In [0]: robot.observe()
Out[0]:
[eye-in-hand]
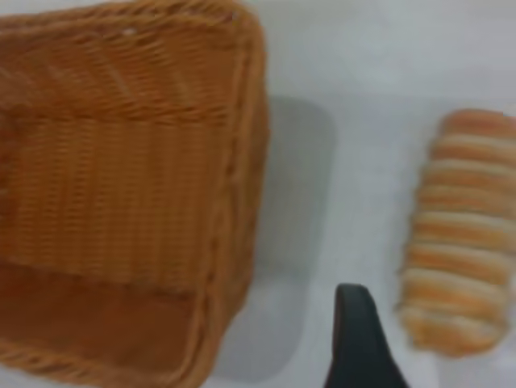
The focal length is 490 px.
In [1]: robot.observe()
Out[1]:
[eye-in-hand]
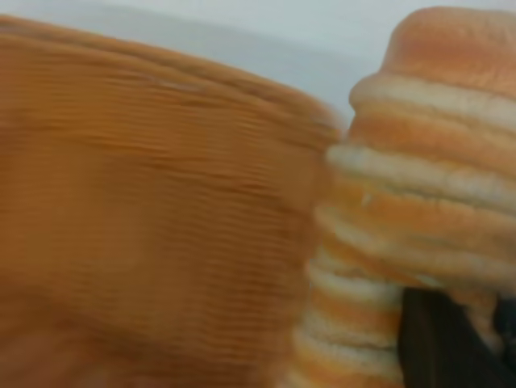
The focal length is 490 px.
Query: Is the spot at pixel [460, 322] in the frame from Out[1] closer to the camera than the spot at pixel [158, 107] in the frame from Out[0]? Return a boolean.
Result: true
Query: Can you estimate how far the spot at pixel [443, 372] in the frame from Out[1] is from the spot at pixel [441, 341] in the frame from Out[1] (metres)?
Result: 0.010 m
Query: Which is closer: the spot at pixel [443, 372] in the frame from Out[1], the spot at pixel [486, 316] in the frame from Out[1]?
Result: the spot at pixel [443, 372] in the frame from Out[1]
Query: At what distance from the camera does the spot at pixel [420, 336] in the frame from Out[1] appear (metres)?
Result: 0.102 m
